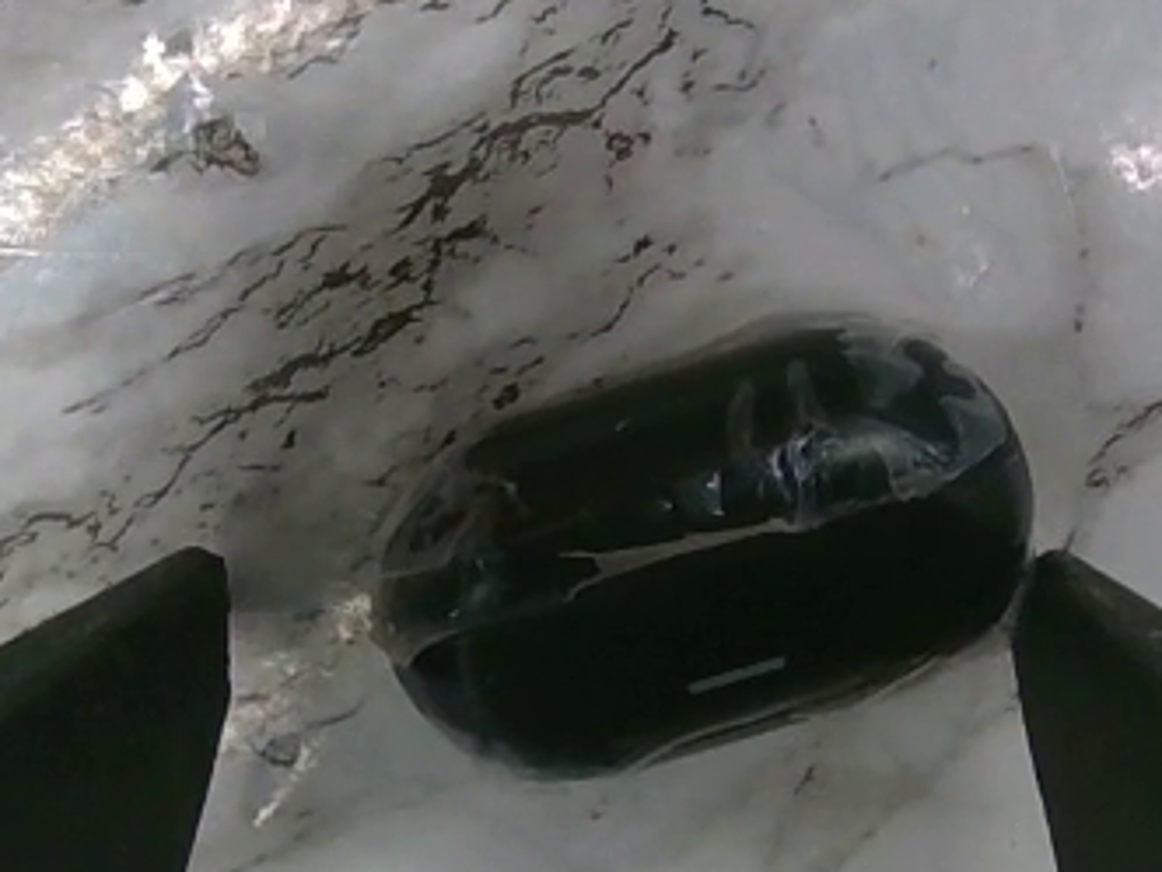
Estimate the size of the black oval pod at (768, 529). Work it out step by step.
Physical span ~ 6.6 cm
Edges: (392, 652), (1018, 448)
Span in pixels = sqrt((1018 - 392)**2 + (652 - 448)**2) = 658 px
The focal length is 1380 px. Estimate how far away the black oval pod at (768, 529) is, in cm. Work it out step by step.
Depth = focal length * physical span / span in pixels = 1380 * 6.6 / 658 = 13.8 cm
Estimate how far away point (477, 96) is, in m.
0.14
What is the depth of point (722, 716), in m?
0.14
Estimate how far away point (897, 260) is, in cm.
14.7
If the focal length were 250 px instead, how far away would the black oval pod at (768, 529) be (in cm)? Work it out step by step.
Depth = focal length * physical span / span in pixels = 250 * 6.6 / 658 = 2.5 cm
